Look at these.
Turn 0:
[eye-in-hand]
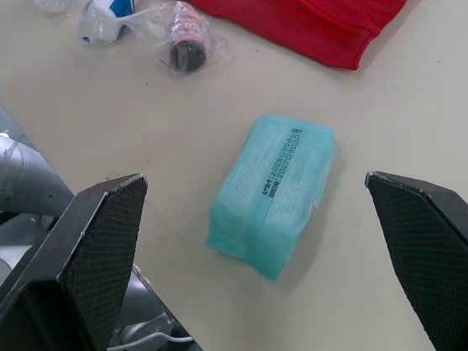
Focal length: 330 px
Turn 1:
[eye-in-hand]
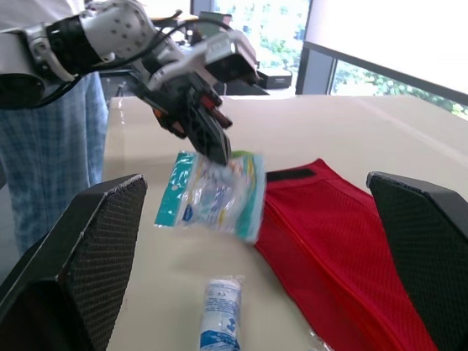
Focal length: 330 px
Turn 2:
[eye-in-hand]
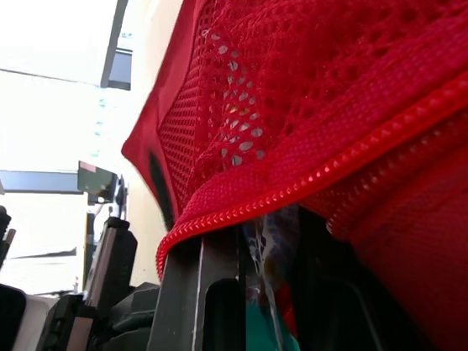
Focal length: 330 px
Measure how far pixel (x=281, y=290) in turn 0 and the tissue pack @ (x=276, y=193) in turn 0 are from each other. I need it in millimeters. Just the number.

45

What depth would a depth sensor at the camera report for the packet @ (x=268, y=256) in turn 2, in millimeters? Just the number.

70

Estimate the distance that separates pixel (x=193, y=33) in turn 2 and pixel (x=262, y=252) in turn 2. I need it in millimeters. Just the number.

101

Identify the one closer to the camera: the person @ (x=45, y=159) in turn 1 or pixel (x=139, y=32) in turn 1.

pixel (x=139, y=32) in turn 1

